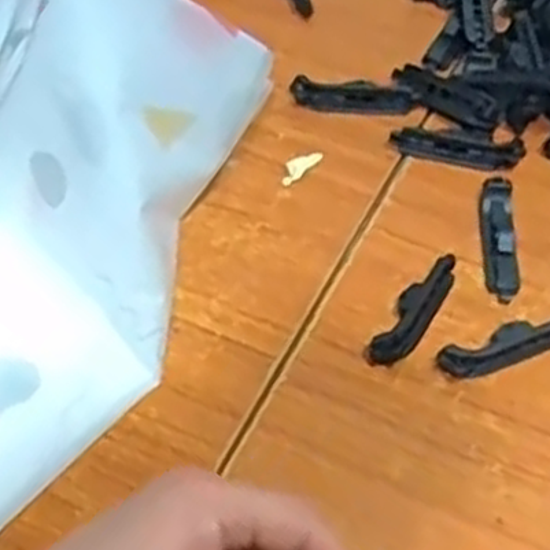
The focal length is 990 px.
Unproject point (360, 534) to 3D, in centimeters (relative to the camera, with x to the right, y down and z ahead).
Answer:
(3.8, 11.7, 44.2)

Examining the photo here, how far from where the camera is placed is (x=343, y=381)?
48.9cm

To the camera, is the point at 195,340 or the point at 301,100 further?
the point at 301,100

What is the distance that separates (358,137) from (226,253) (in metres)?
0.11

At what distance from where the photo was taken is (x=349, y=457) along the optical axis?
0.47m

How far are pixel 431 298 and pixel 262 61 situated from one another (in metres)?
0.15

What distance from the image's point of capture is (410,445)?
0.47 m

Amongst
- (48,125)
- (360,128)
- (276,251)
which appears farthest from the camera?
(360,128)

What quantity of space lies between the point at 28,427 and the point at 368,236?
20.7 cm

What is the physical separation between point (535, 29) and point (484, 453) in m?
0.27

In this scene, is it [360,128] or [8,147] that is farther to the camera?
[360,128]

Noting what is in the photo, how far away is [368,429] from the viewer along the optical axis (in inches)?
18.72

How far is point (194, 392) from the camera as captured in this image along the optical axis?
48.2cm

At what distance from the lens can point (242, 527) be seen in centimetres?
33.5

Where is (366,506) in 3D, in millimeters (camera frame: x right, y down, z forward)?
(42, 107, 451)

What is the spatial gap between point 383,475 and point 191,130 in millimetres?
191

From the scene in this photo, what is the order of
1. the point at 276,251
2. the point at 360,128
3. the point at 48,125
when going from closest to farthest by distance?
the point at 48,125 → the point at 276,251 → the point at 360,128

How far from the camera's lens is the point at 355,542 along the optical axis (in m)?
0.44

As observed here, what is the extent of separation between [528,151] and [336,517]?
252 mm

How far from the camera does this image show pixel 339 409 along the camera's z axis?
1.576 feet

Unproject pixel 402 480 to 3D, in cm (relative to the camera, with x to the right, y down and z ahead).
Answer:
(6.0, 9.7, 46.1)

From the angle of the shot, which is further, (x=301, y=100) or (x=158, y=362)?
(x=301, y=100)

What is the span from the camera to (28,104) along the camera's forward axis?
47.7cm
